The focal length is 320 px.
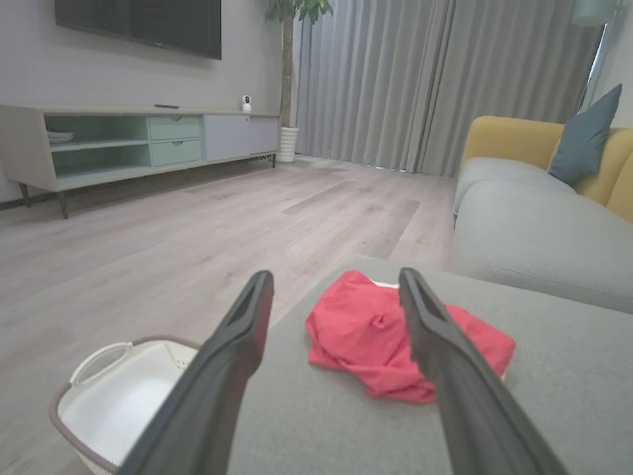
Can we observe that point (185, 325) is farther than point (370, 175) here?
No

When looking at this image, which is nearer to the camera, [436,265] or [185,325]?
[185,325]

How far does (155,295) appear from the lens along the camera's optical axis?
1.063 m

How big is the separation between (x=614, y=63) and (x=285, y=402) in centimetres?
349.8

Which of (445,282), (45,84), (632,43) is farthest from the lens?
(632,43)

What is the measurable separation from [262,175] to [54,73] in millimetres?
1511

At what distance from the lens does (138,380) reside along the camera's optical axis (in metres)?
0.611

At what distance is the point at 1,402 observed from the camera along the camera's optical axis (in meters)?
0.656

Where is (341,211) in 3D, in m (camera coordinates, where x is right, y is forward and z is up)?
(0.164, 2.056, 0.165)

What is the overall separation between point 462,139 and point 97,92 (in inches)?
127.35

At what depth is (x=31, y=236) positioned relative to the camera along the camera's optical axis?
4.563 feet

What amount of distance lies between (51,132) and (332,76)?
117.76 inches

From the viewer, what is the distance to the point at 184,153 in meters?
2.177

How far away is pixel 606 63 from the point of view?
2528 millimetres

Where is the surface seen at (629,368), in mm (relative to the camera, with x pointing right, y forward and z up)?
(334, 308, -140)

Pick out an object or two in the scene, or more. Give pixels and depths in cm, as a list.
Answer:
- basket (90, 360): 57.2 cm
- TV cabinet (110, 144): 172.0 cm
- red garment (373, 330): 31.1 cm

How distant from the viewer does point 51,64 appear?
1709 millimetres

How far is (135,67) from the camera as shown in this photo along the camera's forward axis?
2120 millimetres
